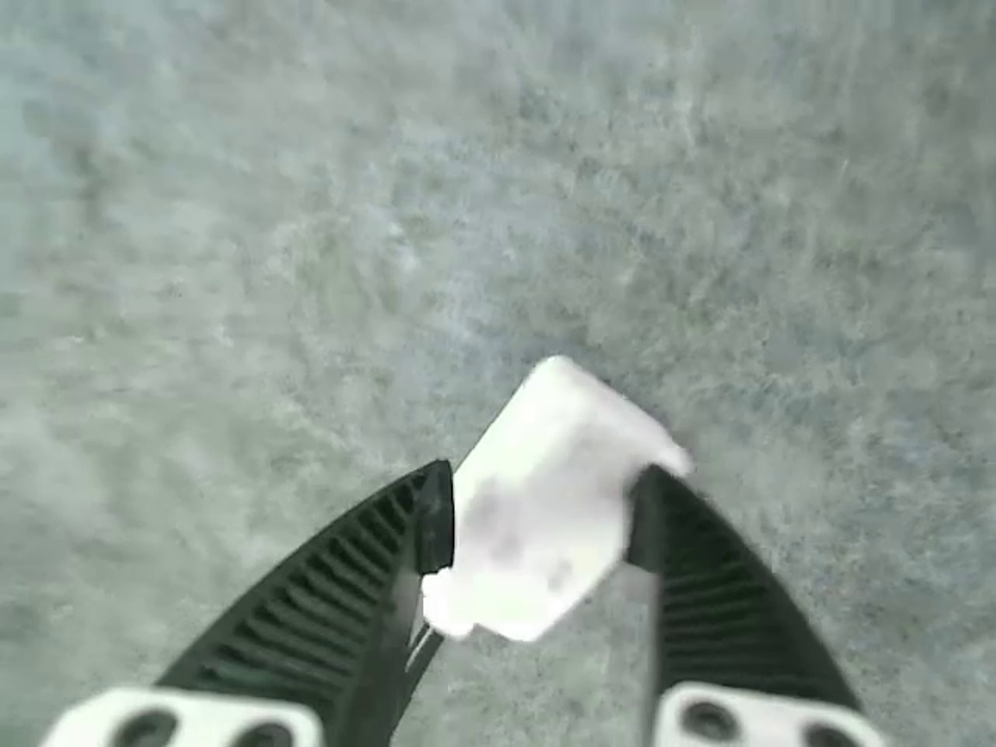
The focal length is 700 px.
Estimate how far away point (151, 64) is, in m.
0.14
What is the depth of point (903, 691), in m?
0.15
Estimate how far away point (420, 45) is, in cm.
13.4
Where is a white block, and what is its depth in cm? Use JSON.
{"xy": [537, 522], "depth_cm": 13.9}
